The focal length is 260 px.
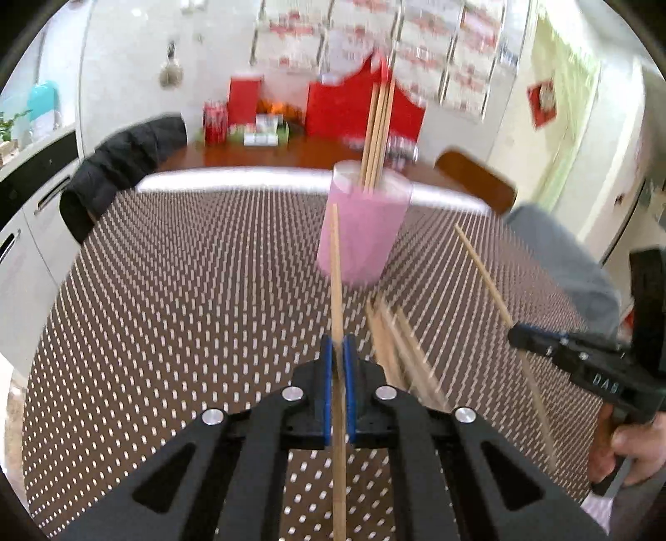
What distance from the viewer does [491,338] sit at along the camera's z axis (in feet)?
0.846

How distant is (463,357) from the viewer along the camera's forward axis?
0.767ft

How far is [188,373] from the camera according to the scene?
174 mm

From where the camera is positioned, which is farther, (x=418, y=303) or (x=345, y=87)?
(x=345, y=87)

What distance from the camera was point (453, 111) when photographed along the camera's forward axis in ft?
2.957

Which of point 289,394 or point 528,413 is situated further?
point 528,413

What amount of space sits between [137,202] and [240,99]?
22.60 inches

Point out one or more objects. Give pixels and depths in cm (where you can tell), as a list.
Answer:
- tall pink cylindrical holder [364, 234]: 23.3 cm
- dark jacket [124, 153]
- red paper bag [354, 108]: 71.2 cm

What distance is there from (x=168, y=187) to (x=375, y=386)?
0.489 m

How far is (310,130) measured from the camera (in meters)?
0.762

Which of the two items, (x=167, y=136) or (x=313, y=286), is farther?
(x=167, y=136)

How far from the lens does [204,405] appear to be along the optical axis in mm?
159

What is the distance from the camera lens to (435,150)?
3.410 feet

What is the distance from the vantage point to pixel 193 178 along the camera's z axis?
42.3 cm

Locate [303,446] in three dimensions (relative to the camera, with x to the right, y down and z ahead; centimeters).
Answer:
(-1.0, 5.2, 6.6)

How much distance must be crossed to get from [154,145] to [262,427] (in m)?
0.760

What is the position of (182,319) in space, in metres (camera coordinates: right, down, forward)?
(-0.144, 0.039, 0.208)

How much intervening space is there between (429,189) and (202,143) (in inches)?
26.04
